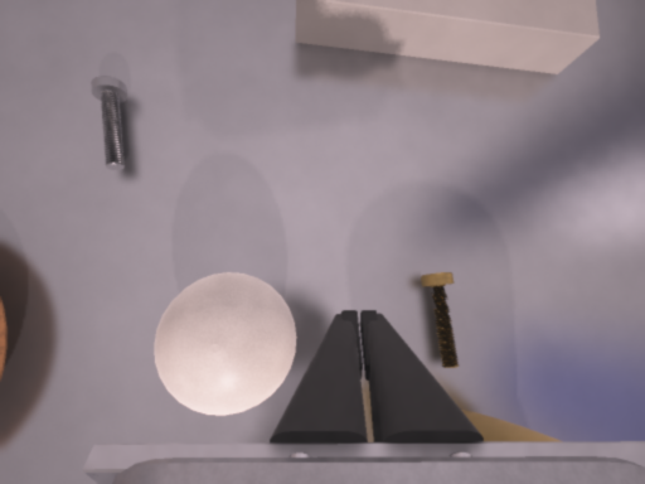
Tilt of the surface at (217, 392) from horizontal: 34°
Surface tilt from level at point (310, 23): 90°
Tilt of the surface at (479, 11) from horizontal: 0°
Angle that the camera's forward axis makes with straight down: 12°
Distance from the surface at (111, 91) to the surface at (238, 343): 7.0 in
